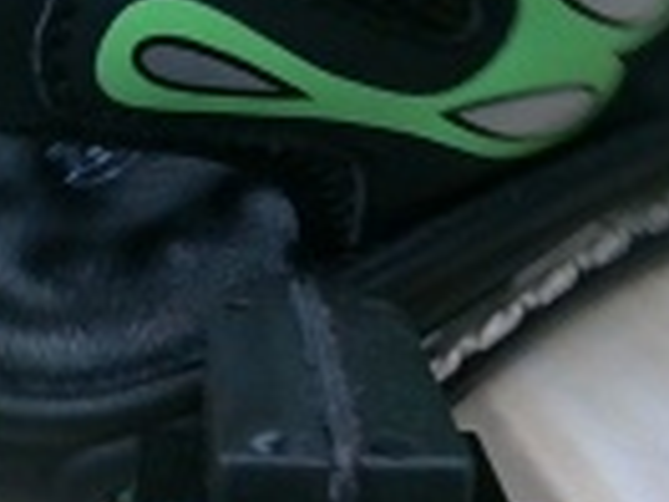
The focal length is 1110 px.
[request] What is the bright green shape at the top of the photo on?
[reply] The bright green shape is on a black item.
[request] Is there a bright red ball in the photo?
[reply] No, there is no bright red ball in the photo.
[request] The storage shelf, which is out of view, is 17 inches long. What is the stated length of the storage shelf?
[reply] 17 inches
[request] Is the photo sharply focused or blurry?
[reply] The photo is blurry.
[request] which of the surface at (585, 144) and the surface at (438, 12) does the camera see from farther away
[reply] the surface at (585, 144)
